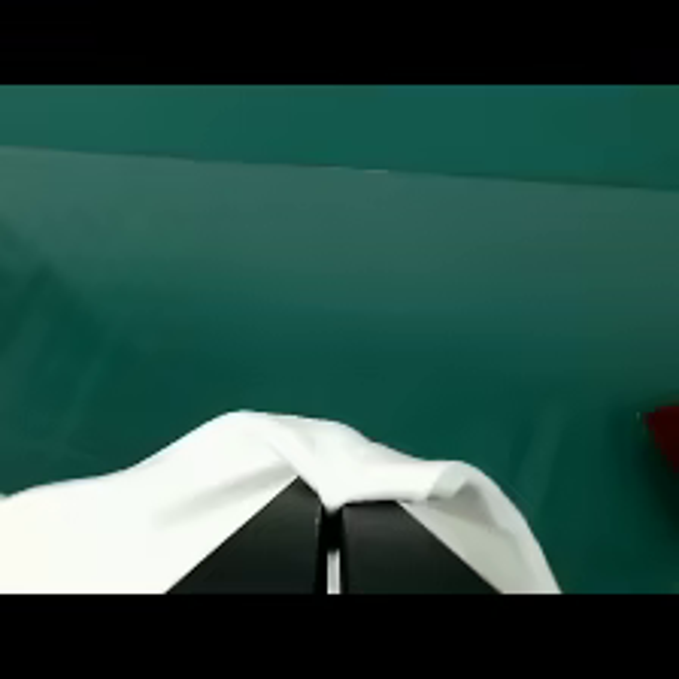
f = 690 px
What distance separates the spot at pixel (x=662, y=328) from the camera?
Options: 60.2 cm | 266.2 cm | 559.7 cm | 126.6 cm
60.2 cm
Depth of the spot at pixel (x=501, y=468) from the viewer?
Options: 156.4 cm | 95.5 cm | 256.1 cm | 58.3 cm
58.3 cm
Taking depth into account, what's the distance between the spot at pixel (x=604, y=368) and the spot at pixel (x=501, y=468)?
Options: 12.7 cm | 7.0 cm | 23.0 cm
12.7 cm
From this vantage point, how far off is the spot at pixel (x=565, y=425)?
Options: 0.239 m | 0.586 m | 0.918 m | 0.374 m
0.586 m
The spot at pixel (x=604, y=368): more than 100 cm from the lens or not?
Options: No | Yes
No
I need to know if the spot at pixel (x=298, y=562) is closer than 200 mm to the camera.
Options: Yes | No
Yes
